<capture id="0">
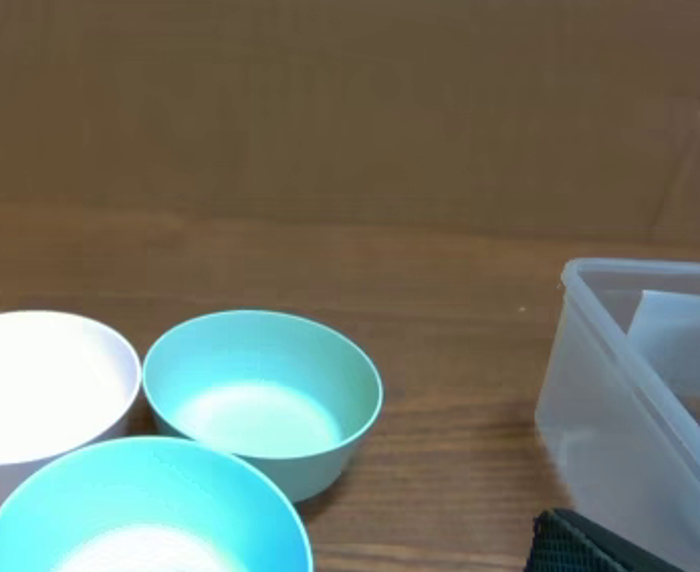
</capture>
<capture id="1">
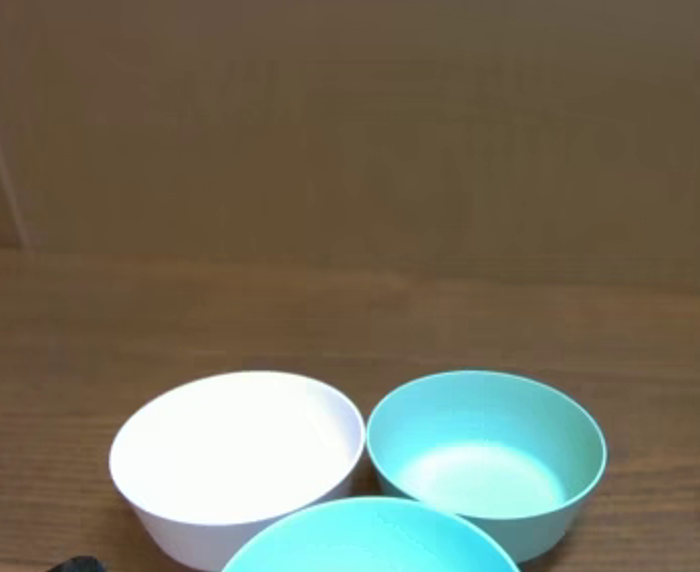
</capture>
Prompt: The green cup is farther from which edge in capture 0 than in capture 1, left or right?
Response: Right

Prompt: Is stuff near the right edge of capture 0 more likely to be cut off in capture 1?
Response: Yes

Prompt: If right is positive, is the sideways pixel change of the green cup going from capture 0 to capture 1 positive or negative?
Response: Positive

